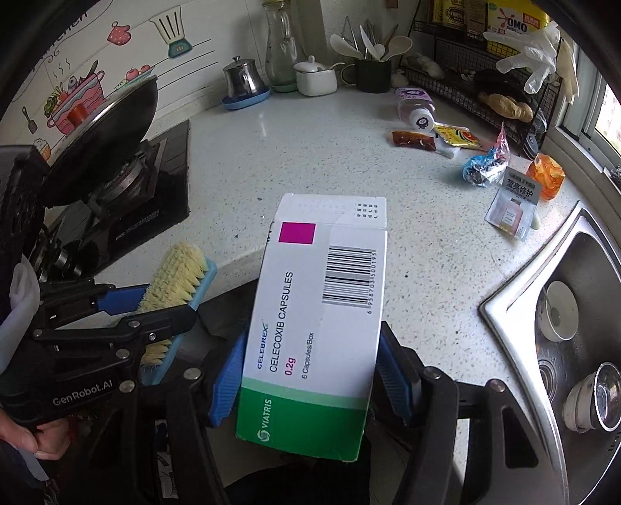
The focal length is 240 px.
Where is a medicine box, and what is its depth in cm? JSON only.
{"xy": [316, 311], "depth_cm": 9.8}
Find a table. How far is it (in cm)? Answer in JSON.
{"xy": [311, 148], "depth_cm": 32.0}
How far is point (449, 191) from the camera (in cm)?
24.7
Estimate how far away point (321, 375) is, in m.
0.088
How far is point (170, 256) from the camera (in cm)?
13.6
